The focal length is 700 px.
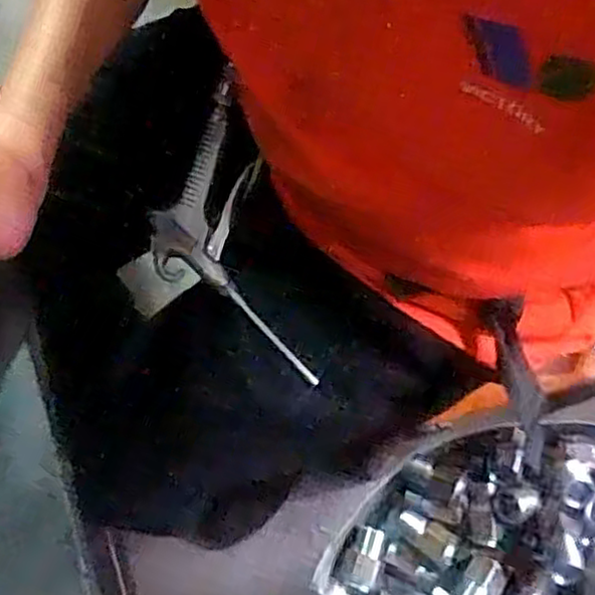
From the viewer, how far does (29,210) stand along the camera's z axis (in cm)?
35.3

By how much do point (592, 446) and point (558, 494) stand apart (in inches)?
2.34

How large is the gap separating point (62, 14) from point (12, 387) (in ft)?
0.727

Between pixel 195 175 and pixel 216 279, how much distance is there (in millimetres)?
79

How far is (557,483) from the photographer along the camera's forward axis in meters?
0.502

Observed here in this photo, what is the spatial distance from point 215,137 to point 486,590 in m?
0.355

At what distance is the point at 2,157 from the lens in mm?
352

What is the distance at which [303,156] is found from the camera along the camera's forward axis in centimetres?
38.3

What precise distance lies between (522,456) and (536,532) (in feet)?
0.154

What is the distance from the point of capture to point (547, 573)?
483 mm

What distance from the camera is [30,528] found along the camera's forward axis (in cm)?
34.2

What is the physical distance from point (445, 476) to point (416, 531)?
0.136ft

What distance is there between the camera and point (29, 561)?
33.7cm

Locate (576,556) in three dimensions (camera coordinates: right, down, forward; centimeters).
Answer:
(17.1, 15.9, 47.6)

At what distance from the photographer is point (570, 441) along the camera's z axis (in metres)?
0.542

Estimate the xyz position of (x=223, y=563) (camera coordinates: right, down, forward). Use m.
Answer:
(-0.092, 0.314, 0.865)

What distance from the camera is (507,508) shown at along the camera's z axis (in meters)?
0.497

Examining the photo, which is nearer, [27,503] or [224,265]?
[27,503]

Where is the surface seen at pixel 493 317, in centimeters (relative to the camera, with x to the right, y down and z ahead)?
(12.1, 1.0, 45.9)

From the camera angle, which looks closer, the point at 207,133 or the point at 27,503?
the point at 27,503

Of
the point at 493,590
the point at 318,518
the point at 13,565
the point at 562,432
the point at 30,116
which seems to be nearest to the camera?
the point at 13,565

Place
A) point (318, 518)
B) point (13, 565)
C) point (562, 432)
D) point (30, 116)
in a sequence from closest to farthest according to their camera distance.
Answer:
1. point (13, 565)
2. point (30, 116)
3. point (562, 432)
4. point (318, 518)

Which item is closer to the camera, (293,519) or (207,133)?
(207,133)
